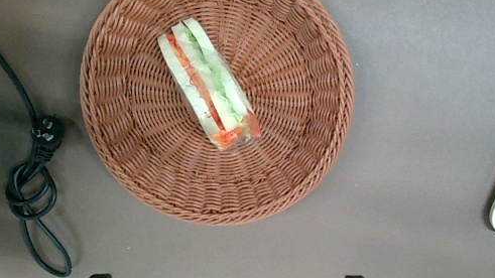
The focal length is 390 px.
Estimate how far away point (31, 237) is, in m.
0.524
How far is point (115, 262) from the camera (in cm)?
54.1
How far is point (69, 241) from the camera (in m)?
0.529
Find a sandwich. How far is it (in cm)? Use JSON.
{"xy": [219, 102], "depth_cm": 35.9}
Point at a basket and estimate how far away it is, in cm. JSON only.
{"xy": [279, 39], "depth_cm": 44.0}
